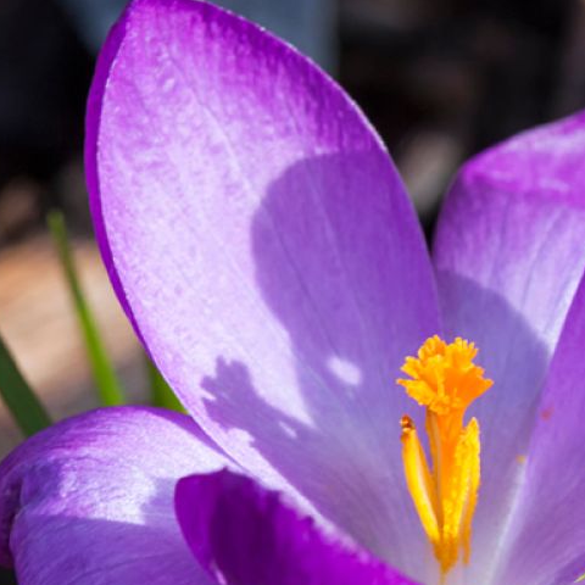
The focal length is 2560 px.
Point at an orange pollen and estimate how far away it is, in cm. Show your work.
Position in the image: (446, 444)
Endpoints: (439, 336), (446, 573)
Size in pixels = √((446 − 439)² + (573 − 336)²) = 237 px
Physical size ≈ 1.6 cm
Depth = focal length × physical size ÷ size in pixels = 2560 × 1.6 ÷ 237 = 17.3 cm
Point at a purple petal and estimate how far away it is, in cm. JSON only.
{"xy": [262, 254], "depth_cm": 18.1}
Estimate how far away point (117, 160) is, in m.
0.17
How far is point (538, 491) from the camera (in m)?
0.18
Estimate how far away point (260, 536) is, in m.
0.15
